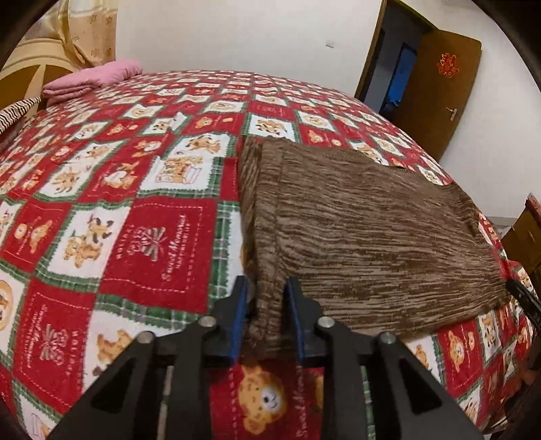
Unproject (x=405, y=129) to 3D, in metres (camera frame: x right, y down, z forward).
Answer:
(1.753, -1.252, 1.895)

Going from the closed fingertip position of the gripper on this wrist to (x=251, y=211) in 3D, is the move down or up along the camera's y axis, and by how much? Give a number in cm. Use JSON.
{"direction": "up", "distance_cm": 5.0}

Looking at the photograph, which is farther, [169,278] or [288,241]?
[288,241]

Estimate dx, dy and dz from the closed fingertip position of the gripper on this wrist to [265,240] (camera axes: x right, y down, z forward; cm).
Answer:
(0.1, -2.8, 0.2)

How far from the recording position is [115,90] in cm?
51.1

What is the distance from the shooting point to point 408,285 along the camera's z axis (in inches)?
5.39

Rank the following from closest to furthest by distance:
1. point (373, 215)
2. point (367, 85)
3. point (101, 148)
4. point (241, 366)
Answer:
point (241, 366) < point (373, 215) < point (101, 148) < point (367, 85)

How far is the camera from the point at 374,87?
276.9 cm

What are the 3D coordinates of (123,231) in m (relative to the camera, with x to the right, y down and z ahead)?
(-0.113, 0.001, 0.139)

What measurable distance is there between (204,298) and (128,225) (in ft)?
0.300

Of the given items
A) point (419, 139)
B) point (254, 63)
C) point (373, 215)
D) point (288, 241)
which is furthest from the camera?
point (419, 139)

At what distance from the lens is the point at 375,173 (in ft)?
0.769

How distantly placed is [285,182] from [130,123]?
329 mm

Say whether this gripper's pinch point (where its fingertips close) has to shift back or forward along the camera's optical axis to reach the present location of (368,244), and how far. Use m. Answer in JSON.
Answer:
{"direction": "forward", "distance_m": 0.025}

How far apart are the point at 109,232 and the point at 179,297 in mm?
88

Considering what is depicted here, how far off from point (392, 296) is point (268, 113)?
365mm

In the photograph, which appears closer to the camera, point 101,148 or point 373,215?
point 373,215

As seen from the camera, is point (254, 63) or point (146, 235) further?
point (254, 63)

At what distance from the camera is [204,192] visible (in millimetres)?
178

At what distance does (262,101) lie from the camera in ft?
1.341

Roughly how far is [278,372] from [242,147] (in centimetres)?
21.2

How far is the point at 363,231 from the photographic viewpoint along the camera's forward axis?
16.5 cm

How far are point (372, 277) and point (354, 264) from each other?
1.8cm

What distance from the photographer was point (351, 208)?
0.599 feet

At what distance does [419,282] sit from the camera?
0.456ft

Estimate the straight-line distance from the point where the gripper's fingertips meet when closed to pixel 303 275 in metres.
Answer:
0.026

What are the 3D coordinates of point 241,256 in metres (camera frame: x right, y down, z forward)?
(-0.015, 0.018, 0.140)
